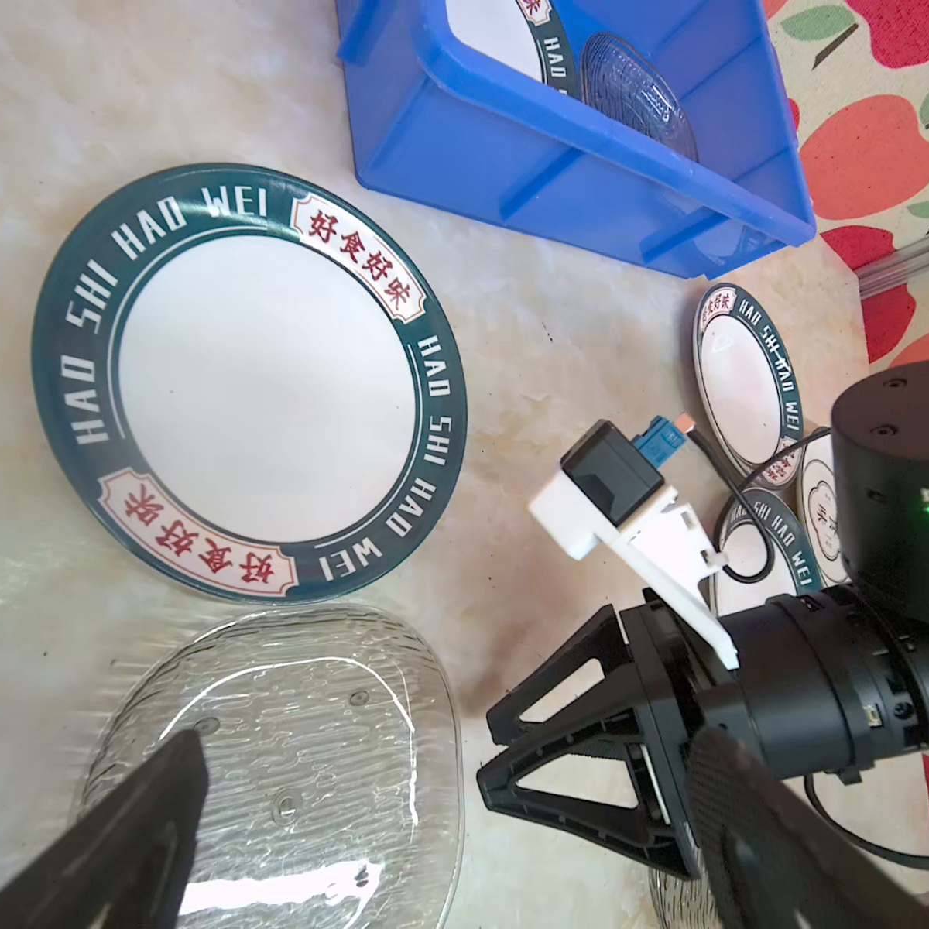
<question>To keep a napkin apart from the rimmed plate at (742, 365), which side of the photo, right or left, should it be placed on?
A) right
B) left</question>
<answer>B</answer>
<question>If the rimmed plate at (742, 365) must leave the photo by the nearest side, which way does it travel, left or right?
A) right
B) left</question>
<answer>A</answer>
